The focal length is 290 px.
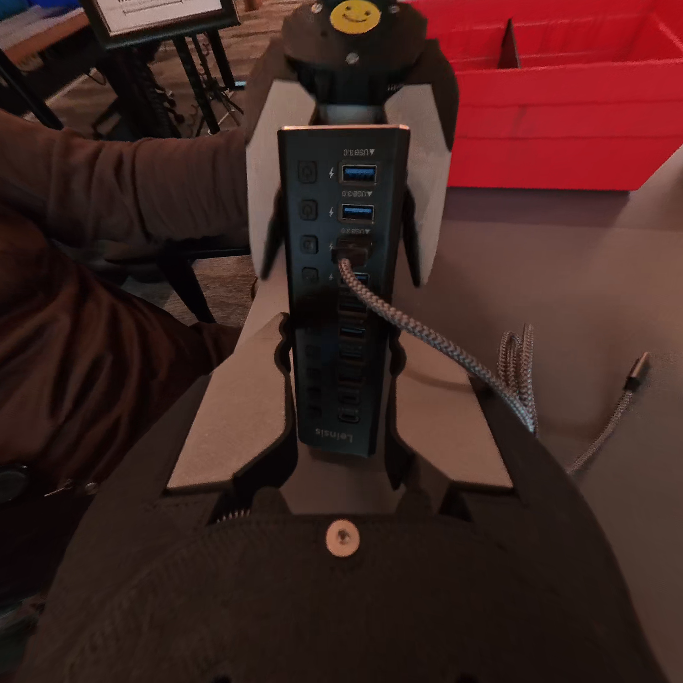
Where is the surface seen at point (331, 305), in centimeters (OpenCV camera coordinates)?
(-0.5, -1.6, 12.5)

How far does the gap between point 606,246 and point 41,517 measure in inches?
20.99

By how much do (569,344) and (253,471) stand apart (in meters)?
0.243

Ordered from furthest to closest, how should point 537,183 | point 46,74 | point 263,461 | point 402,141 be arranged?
point 46,74
point 537,183
point 402,141
point 263,461

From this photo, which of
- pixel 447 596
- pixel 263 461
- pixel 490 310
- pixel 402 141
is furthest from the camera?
pixel 490 310

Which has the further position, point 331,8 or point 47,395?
point 47,395

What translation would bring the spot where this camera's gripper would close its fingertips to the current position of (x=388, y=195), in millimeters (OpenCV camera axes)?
(17, -38, -51)

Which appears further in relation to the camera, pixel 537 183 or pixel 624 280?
pixel 537 183

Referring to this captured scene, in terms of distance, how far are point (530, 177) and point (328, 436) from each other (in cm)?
32.2

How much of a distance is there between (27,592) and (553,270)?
554 mm

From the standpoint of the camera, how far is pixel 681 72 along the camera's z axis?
203mm

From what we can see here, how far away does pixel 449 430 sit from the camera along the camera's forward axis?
75mm

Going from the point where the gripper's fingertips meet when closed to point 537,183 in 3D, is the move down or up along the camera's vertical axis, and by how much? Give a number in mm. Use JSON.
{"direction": "up", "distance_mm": 147}

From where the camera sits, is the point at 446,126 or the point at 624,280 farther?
the point at 624,280

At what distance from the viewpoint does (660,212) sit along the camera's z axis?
10.63 inches

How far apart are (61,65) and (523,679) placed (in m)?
1.789

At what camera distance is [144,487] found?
0.061 metres

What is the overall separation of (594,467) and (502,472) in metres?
0.166

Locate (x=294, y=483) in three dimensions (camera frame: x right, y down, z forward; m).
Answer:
(-0.031, 0.092, 0.185)

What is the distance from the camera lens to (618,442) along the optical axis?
0.585ft

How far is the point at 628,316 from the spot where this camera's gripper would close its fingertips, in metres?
0.231

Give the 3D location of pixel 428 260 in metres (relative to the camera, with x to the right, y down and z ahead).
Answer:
(0.038, -0.035, 0.123)

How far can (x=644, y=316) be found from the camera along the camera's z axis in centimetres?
21.9

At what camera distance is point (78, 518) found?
9.84 inches

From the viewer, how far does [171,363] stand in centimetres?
31.7

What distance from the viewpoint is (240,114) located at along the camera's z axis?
7.297 feet

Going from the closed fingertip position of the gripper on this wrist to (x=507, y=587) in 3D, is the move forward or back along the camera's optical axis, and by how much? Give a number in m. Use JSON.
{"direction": "back", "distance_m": 0.108}
